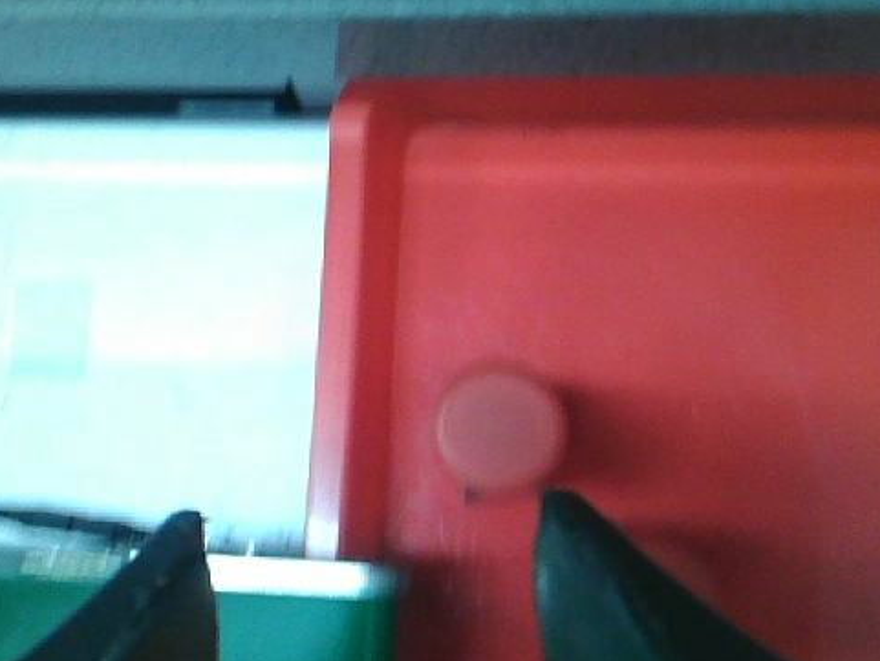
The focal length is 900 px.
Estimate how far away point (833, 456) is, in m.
0.303
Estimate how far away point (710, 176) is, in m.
0.326
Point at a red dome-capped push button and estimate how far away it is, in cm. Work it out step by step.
Pixel: (502, 420)
Opposite edges: (438, 430), (566, 430)
Size in pixels = 566 - 438 = 128 px
True size ≈ 3.4 cm
Depth = focal length * true size / size in pixels = 900 * 3.4 / 128 = 23.9 cm
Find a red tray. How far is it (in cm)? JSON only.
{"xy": [718, 259], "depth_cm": 32.1}
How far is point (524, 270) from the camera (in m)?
0.329
